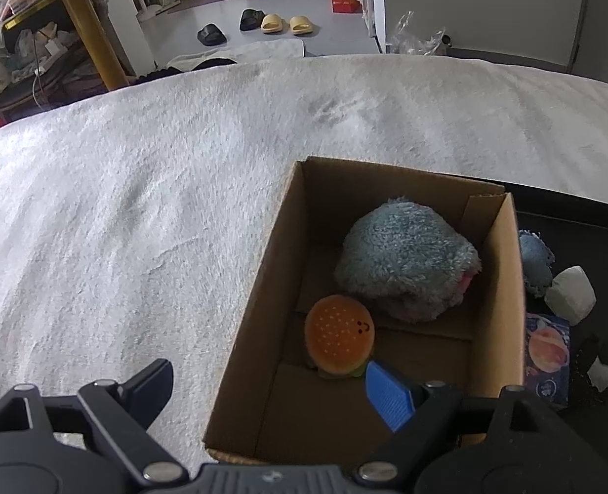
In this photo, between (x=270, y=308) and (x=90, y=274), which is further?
(x=90, y=274)

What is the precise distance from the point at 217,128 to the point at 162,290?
23.6 centimetres

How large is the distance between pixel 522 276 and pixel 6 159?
781mm

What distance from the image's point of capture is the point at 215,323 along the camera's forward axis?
276mm

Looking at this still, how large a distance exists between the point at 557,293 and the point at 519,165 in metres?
0.179

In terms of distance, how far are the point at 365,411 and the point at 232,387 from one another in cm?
10.0

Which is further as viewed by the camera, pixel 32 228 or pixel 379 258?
pixel 32 228

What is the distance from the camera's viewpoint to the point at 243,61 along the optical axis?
1.357 m

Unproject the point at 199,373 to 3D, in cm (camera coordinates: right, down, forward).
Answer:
(-7.7, 9.4, 25.3)

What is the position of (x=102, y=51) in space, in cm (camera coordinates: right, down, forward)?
(-54.3, -56.7, 80.7)

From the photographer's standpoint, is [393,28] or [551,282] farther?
[393,28]

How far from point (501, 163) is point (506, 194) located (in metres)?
0.185

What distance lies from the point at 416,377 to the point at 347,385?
0.047 meters

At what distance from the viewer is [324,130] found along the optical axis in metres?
0.413

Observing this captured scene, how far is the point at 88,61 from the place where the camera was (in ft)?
3.369

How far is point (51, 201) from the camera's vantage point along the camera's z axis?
41.3cm

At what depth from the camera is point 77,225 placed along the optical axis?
37.7cm

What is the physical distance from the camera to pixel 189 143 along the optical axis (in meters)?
0.434

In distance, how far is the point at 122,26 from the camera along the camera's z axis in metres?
1.195

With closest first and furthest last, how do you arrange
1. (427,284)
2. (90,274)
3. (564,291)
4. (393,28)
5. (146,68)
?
(427,284) → (564,291) → (90,274) → (393,28) → (146,68)

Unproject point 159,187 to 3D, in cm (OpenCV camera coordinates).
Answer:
(-16.3, -7.0, 39.1)

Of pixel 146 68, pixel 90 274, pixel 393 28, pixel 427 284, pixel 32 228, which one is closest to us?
pixel 427 284

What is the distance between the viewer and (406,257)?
0.662 ft
